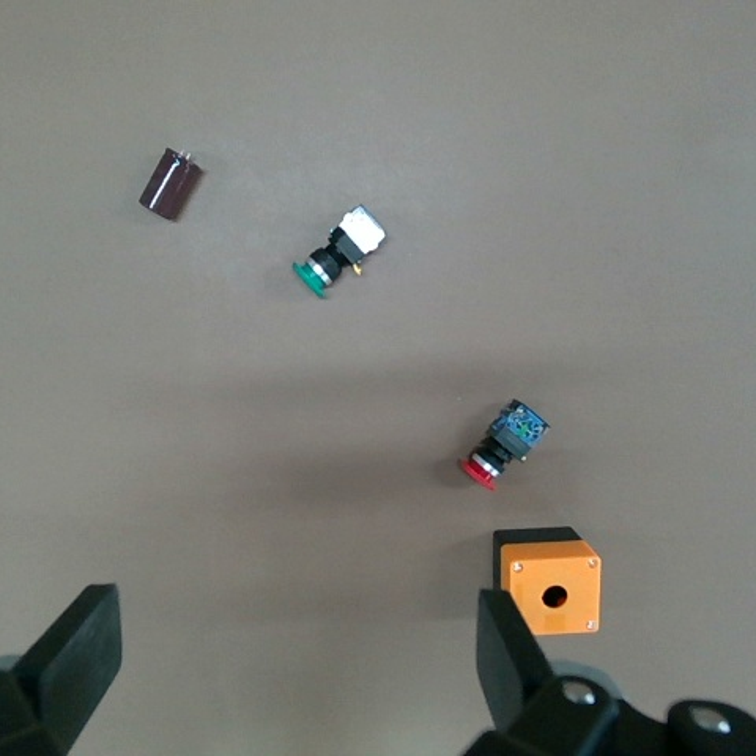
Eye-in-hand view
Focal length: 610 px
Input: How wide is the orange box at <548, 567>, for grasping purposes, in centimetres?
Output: 8.7
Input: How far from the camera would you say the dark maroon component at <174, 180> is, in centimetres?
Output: 49.5
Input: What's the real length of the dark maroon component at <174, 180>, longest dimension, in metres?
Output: 0.052
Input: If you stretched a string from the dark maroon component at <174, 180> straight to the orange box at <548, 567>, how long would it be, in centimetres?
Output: 44.8
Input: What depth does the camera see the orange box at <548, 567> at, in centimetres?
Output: 51.2
